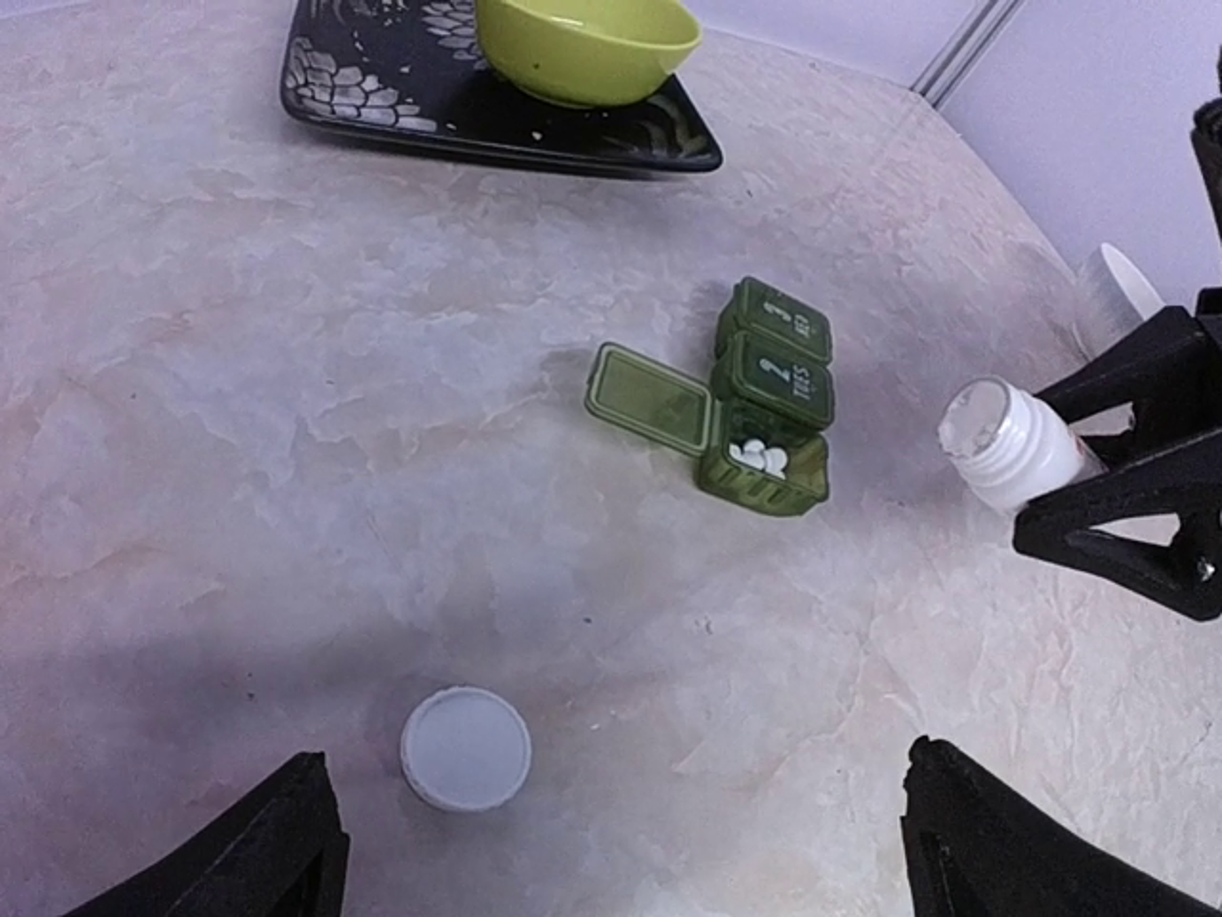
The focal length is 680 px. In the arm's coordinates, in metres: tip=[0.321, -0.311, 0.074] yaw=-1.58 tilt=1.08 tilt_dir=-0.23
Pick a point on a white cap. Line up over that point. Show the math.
White cap: at (464, 746)
Spot straight below the gripper: (516, 813)
Error right in the image ≈ -0.015 m
Error up in the image ≈ 0.015 m
Image right, in the arm's axes = (cos(yaw), sin(yaw)) = (cos(-1.58), sin(-1.58)) = (-0.009, -1.000)
Image up, in the arm's axes = (-sin(yaw), cos(yaw)) = (1.000, -0.009)
Move = error right · image right + error up · image up = -0.015 · (-0.009, -1.000) + 0.015 · (1.000, -0.009) = (0.015, 0.015) m
New position = tip + move = (0.321, -0.311) + (0.015, 0.015) = (0.336, -0.296) m
Length of the move = √(0.015² + 0.015²) = 0.021 m
Lined up already (within 0.02 m)? 0.021 ≥ 0.02, so no
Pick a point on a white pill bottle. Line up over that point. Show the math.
White pill bottle: at (1016, 453)
Spot straight below the gripper: (516, 813)
Error right in the image ≈ 0.104 m
Error up in the image ≈ 0.075 m
Image right, in the arm's axes = (cos(yaw), sin(yaw)) = (cos(-1.58), sin(-1.58)) = (-0.009, -1.000)
Image up, in the arm's axes = (-sin(yaw), cos(yaw)) = (1.000, -0.009)
Move = error right · image right + error up · image up = 0.104 · (-0.009, -1.000) + 0.075 · (1.000, -0.009) = (0.074, -0.105) m
New position = tip + move = (0.321, -0.311) + (0.074, -0.105) = (0.395, -0.416) m
Length of the move = √(0.074² + (-0.105)²) = 0.128 m
Lined up already (within 0.02 m)? 0.128 ≥ 0.02, so no
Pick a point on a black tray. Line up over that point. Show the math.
Black tray: at (392, 71)
Spot straight below the gripper: (516, 813)
Error right in the image ≈ -0.086 m
Error up in the image ≈ 0.282 m
Image right, in the arm's axes = (cos(yaw), sin(yaw)) = (cos(-1.58), sin(-1.58)) = (-0.009, -1.000)
Image up, in the arm's axes = (-sin(yaw), cos(yaw)) = (1.000, -0.009)
Move = error right · image right + error up · image up = -0.086 · (-0.009, -1.000) + 0.282 · (1.000, -0.009) = (0.283, 0.083) m
New position = tip + move = (0.321, -0.311) + (0.283, 0.083) = (0.604, -0.228) m
Length of the move = √(0.283² + 0.083²) = 0.295 m
Lined up already (within 0.02 m)? 0.295 ≥ 0.02, so no
